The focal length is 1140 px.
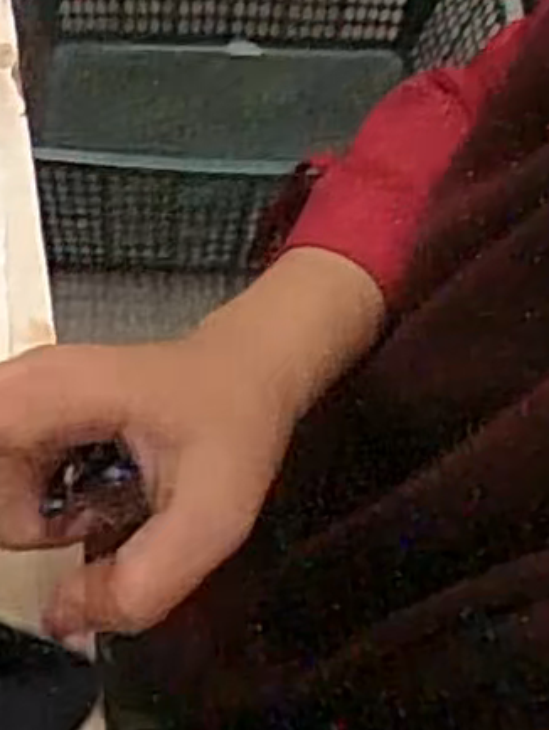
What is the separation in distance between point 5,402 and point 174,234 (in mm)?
892

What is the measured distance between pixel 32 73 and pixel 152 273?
33.6 cm

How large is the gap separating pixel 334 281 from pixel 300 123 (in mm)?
1064

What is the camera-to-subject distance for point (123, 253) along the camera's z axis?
116.8 centimetres

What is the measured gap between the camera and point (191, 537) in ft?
0.964

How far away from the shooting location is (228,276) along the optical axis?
4.071 feet

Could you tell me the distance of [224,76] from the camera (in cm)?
138.3

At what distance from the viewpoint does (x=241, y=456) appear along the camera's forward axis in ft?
1.006

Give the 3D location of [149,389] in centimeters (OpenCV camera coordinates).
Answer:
(-3.3, 0.6, 29.8)

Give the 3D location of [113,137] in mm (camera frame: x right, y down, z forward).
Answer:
(-203, -288, 1417)

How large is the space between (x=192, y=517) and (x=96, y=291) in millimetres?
910

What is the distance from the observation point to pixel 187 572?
291 mm

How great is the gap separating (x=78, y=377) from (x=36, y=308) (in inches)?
4.24

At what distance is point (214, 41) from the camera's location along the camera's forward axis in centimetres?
135.0

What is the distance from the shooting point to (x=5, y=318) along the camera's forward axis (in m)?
0.390

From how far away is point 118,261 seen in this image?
3.870ft

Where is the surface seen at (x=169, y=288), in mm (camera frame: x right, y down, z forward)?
(-112, -81, 1212)
